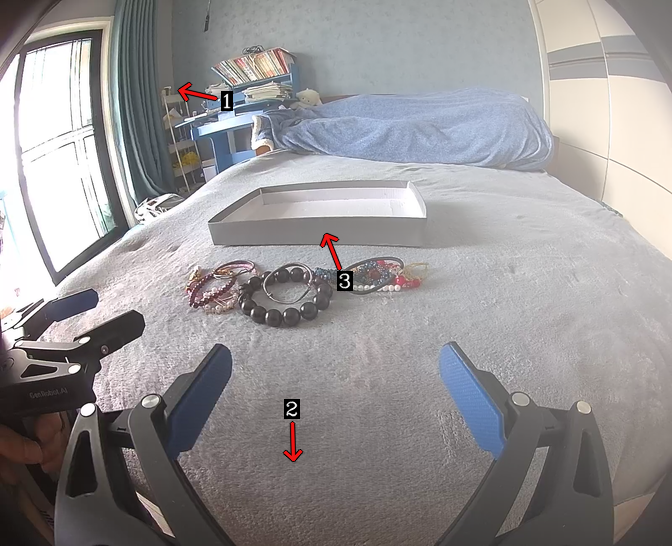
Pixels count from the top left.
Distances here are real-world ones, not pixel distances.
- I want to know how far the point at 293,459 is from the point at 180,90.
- About 107.0 inches.
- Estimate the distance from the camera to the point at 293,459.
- The camera is 4.3 inches from the point at 293,459.
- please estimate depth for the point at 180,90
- 63.3 inches, roughly.
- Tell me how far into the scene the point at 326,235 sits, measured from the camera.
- That's 12.1 inches.
